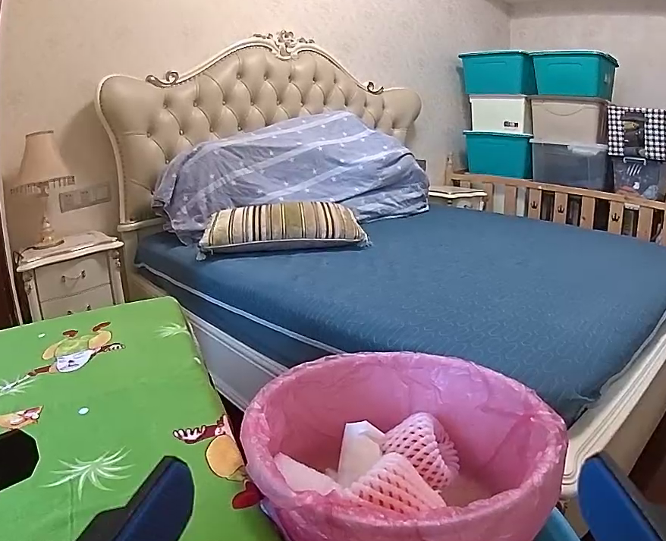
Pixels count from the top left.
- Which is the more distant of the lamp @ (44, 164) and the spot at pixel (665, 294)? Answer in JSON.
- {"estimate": "lamp @ (44, 164)"}
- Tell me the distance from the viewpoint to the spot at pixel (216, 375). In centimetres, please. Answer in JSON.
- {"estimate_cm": 146}
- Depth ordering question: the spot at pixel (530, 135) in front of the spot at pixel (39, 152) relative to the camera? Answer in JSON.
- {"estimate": false}
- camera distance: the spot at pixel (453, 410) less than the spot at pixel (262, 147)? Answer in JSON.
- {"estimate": true}
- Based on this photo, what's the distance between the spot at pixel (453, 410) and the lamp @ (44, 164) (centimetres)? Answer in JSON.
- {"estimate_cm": 195}
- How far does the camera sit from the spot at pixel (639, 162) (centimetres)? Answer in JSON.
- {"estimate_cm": 247}
